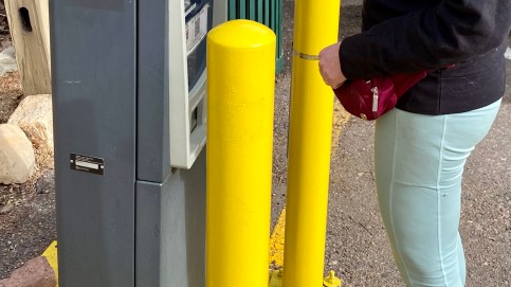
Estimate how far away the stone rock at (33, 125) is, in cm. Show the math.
Edges: (44, 94), (44, 156)
Actual size ≈ 29.9 cm
Apparent size = 156 - 94 = 62 px
Focal length ≈ 800 px
Distance from the camera = focal length · actual size / apparent size = 800 · 29.9 / 62 = 385.8 cm
